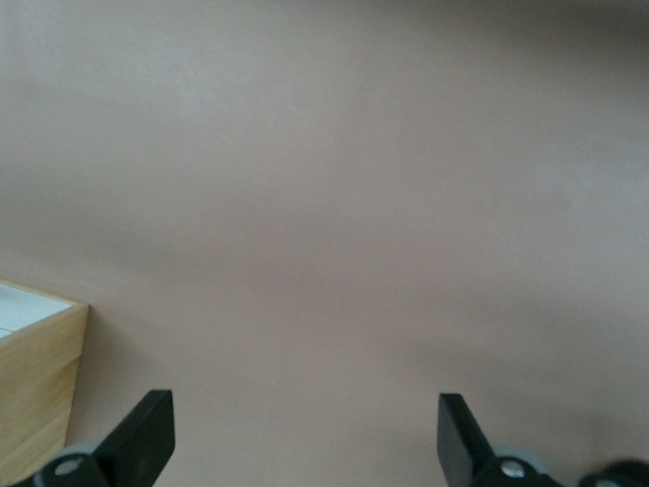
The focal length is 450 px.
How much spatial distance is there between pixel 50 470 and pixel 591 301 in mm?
562

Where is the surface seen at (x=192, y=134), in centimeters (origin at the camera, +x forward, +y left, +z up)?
(54.7, 15.9, 13.2)

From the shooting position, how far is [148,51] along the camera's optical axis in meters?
0.54

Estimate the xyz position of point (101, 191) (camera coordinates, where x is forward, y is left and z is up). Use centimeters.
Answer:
(57.4, 28.1, 6.6)

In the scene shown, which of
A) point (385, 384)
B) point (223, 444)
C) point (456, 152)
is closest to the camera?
point (456, 152)

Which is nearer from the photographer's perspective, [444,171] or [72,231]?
[444,171]

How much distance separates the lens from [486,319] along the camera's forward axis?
538mm

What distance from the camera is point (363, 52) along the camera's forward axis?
0.51 metres

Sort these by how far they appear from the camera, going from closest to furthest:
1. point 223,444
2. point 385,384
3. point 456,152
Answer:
1. point 456,152
2. point 385,384
3. point 223,444

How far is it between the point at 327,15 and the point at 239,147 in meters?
0.18

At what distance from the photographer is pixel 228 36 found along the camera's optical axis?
524 mm

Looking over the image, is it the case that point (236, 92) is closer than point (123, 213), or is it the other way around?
point (236, 92)

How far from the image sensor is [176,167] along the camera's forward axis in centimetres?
55.7

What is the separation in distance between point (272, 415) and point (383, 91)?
16.97 inches

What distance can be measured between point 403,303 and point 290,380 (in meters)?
0.18

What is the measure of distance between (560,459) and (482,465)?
0.56m

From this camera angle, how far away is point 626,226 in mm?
501

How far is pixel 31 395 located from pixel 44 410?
0.05 metres

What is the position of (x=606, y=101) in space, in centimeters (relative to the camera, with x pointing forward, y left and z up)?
(48.3, -31.3, 15.7)

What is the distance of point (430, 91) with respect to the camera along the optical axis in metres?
0.50

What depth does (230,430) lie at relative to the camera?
1.989 feet

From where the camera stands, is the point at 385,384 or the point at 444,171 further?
the point at 385,384

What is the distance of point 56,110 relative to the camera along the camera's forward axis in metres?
0.56
